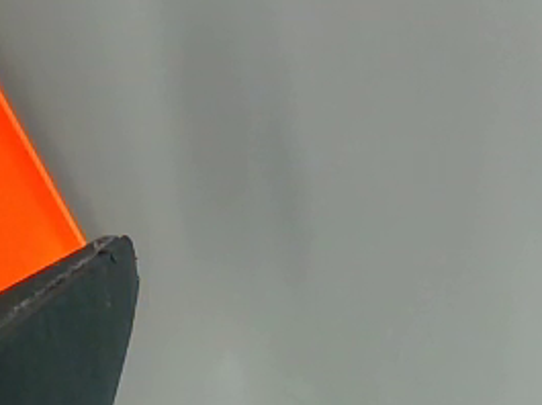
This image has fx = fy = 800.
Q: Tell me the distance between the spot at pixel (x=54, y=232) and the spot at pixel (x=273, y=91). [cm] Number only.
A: 9.8
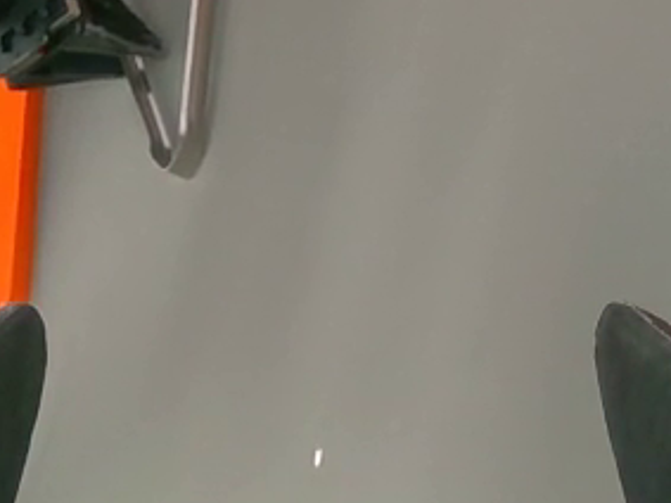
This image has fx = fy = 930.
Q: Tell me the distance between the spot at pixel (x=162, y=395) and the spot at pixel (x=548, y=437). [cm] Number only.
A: 21.7
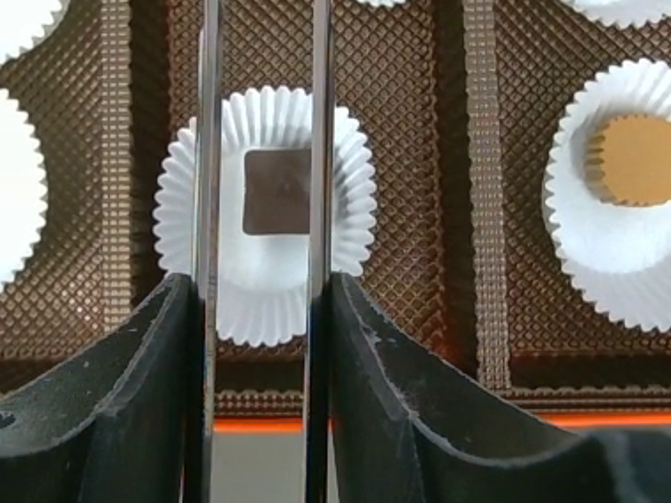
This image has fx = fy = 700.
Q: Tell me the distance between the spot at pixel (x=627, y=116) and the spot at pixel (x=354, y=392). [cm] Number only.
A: 15.7
